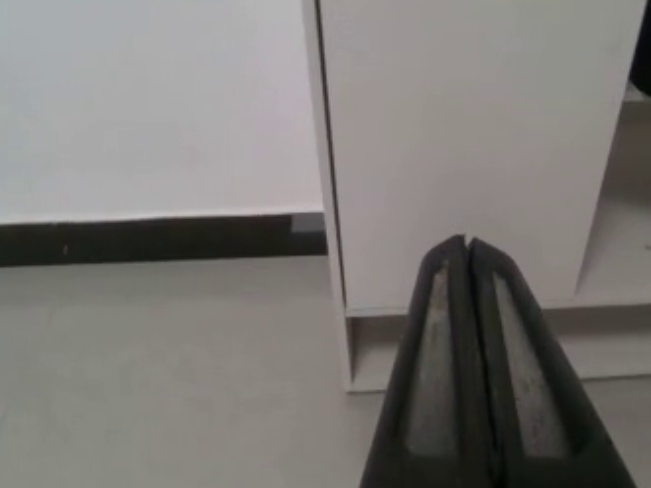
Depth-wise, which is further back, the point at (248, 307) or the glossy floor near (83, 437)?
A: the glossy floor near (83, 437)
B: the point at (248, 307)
B
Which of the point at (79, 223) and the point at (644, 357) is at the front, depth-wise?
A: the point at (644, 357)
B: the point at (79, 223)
A
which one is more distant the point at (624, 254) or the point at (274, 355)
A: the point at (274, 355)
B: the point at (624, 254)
A
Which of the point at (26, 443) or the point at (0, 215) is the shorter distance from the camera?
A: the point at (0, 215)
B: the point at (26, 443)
B
